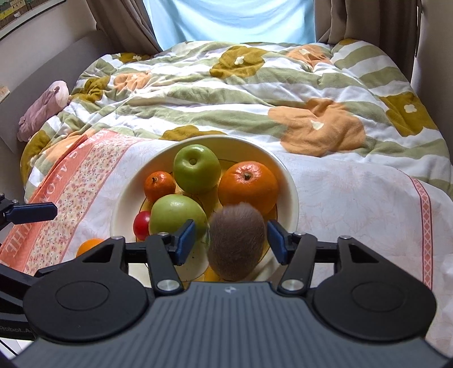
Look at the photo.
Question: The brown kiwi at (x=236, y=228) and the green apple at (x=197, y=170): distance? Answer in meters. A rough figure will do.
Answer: 0.11 meters

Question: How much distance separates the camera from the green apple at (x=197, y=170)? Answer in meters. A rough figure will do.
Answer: 0.21 meters

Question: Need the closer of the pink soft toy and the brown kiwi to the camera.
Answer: the brown kiwi

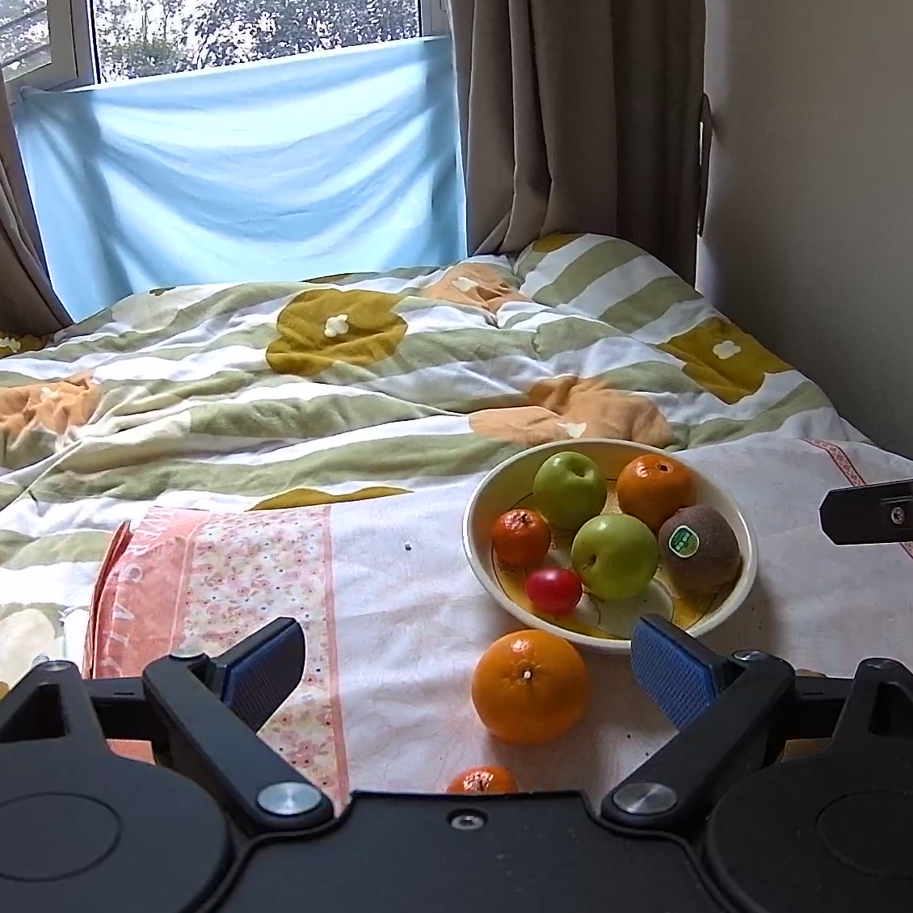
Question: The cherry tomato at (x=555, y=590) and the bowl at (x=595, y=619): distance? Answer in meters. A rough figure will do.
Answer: 0.03 meters

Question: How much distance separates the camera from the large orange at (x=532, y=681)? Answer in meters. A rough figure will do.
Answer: 0.29 meters

